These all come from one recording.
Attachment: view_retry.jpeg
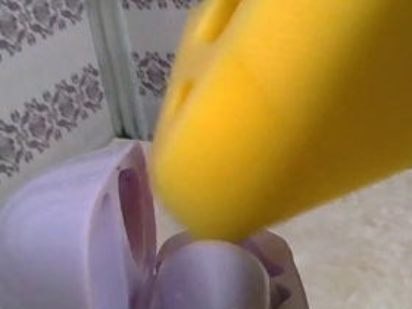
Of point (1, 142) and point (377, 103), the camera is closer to point (377, 103).
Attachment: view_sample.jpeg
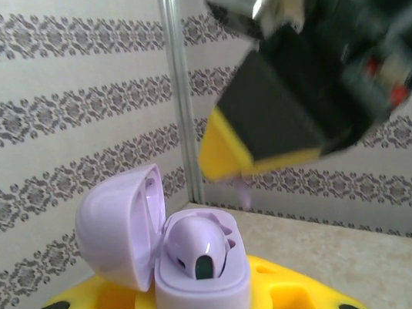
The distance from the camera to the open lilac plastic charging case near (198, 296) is 5.3 cm.
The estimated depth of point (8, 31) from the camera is 48.9 cm.
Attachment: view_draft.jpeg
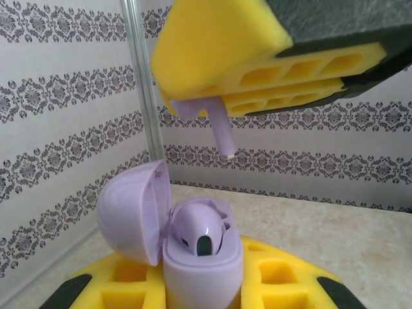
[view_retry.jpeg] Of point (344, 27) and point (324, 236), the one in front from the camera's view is point (344, 27).
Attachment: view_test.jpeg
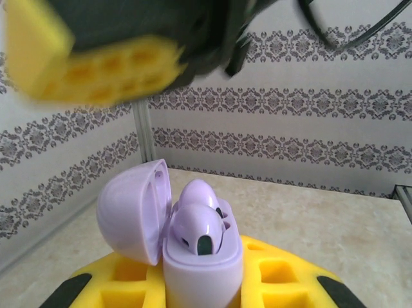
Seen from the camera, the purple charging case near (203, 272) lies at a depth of 5.4 cm.
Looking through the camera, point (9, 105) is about 47.7 cm away.
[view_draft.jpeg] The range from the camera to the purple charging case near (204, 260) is 5.6 cm.
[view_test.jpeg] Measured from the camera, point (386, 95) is 55.6 cm away.
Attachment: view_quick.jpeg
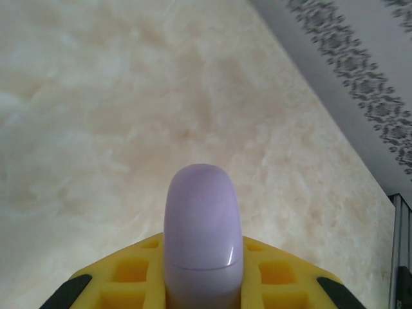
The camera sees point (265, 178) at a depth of 31.5 cm.
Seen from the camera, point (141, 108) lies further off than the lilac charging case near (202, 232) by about 19.0 cm.
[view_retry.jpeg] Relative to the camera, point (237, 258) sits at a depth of 6.4 cm.
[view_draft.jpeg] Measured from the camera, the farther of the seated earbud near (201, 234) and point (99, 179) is point (99, 179).
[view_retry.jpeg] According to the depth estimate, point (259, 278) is 6.4 cm from the camera.
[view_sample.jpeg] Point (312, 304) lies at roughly 6.2 cm from the camera.
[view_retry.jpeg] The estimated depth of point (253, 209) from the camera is 8.0 cm.
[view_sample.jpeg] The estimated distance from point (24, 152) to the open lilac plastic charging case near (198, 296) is 56.1 cm.
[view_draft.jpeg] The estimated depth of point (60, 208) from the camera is 56.8 cm.
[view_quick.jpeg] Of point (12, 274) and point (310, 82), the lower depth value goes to point (12, 274).
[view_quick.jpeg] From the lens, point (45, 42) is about 21.6 cm away.
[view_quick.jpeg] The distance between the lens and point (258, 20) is 52.4 cm.
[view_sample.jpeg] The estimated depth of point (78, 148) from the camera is 60.9 cm.
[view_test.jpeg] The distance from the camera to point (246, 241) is 7.9 cm.
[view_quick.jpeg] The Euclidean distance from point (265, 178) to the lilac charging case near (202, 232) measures 26.8 cm.
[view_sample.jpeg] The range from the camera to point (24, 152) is 51.7 cm.
